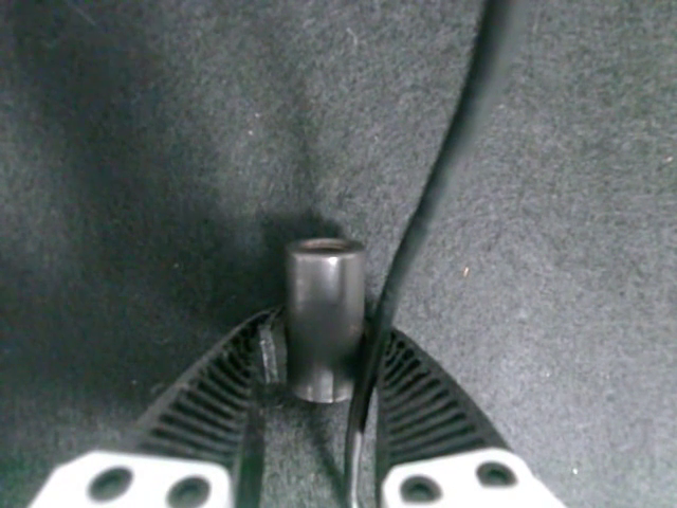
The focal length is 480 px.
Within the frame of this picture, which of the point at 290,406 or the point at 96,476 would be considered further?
the point at 290,406

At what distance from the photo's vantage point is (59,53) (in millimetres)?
117

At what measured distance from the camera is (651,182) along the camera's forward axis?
119mm

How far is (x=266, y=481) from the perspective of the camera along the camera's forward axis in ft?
0.42

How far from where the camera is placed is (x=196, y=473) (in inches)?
2.94

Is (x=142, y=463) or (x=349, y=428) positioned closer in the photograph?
(x=142, y=463)

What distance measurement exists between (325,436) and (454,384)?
4.6cm

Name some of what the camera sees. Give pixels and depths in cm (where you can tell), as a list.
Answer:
- dark sleeve [323,302]: 10.4 cm
- black cable [434,202]

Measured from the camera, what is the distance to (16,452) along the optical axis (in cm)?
12.6

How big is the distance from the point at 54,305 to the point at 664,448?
0.538 feet

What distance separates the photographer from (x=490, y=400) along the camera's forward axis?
12.5 centimetres

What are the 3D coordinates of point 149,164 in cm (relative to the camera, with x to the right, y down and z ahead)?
(-4.6, -2.0, 12.0)

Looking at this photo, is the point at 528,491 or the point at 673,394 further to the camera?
the point at 673,394

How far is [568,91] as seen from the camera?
0.12 metres

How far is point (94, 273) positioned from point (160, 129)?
0.04 m

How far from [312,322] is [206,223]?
39 mm

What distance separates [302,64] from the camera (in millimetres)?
119

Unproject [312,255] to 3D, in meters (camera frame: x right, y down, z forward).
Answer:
(-0.004, 0.002, 0.102)
